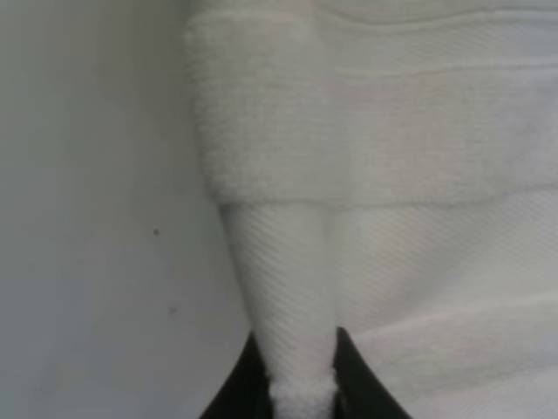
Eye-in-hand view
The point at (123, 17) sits 14.3 centimeters from the camera.
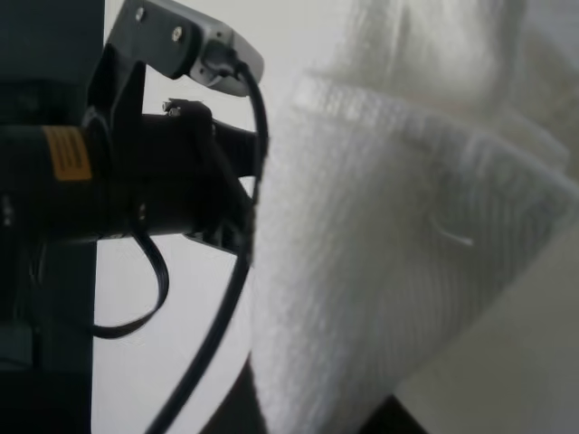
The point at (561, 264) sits 23.7 centimeters from the camera.
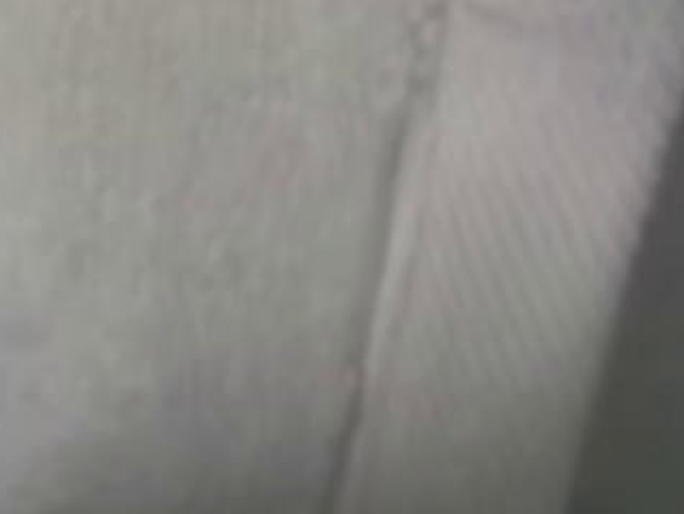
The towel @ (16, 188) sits 10.0 centimeters from the camera.
